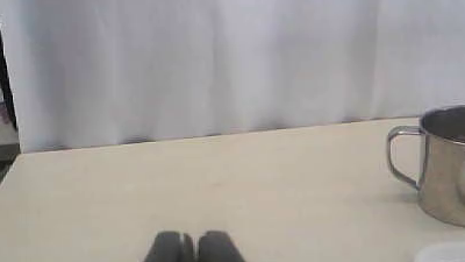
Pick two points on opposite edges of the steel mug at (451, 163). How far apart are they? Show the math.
True size: about 10.6 cm
Endpoints: (441, 219), (463, 106)
Apparent size = sqrt((463 - 441)^2 + (219 - 106)^2) = 115 px
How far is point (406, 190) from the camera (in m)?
0.545
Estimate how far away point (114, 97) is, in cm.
67.4
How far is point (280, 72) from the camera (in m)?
0.663
